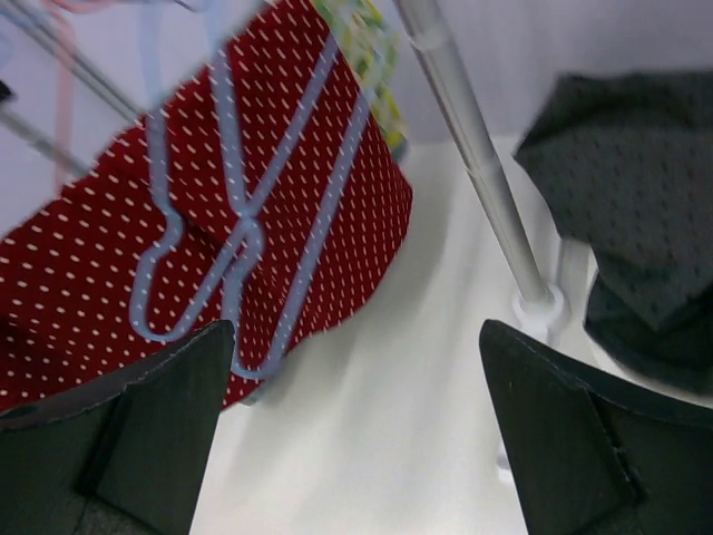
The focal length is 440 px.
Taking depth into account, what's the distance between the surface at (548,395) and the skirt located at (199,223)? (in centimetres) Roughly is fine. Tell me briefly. roughly 32 cm
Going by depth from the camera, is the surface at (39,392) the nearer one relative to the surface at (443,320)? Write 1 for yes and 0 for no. 1
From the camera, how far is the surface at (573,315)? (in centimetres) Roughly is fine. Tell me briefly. 47 cm.
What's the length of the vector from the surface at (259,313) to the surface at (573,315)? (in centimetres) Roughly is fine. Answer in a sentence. That's roughly 33 cm.
